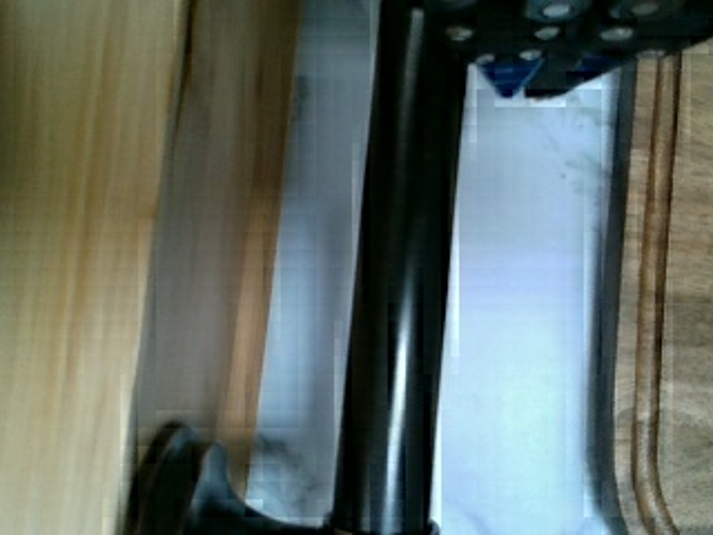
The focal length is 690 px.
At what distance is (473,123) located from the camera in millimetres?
227

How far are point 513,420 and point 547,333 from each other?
3.0 centimetres

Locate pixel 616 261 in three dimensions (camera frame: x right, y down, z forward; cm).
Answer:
(8.5, -0.2, 22.3)

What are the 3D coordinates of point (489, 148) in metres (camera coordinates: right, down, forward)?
(0.044, -0.040, 0.226)

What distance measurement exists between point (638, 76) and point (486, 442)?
0.129 metres

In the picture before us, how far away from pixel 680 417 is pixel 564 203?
0.077 m

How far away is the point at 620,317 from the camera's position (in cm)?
21.8

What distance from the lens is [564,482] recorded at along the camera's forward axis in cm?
21.8

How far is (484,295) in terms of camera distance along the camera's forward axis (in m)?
0.223

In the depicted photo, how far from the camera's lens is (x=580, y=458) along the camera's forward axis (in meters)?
0.218

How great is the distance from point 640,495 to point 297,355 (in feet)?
0.377

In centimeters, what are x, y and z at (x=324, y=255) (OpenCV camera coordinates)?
(-1.0, -0.4, 21.8)

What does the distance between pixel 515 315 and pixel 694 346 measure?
0.057 meters

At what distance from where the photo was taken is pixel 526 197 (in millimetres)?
225

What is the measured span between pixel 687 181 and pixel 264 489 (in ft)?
0.546

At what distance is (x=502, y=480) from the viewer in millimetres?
218

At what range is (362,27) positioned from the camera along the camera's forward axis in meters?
0.221

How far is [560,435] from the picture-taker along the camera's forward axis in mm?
219
